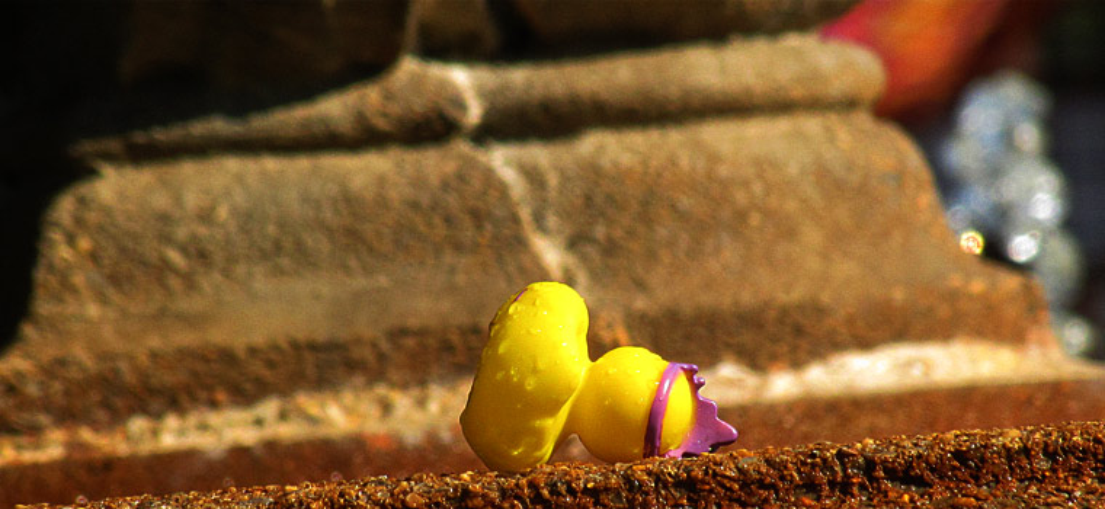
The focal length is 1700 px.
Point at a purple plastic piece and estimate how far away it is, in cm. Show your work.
Position in the image: (700, 429)
Edges: (665, 368), (702, 451)
Apparent size = sqrt((702 - 665)^2 + (451 - 368)^2) = 91 px
Actual size ≈ 1.6 cm
Distance from the camera = focal length * actual size / apparent size = 1700 * 1.6 / 91 = 29.9 cm
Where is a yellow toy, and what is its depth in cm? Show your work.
Position in the image: (577, 390)
Edges: (479, 367), (734, 431)
Apparent size = sqrt((734 - 479)^2 + (431 - 367)^2) = 263 px
Actual size ≈ 4.6 cm
Distance from the camera = focal length * actual size / apparent size = 1700 * 4.6 / 263 = 29.7 cm
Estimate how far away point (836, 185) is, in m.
0.419
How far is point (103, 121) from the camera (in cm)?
40.1
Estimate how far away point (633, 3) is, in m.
0.418
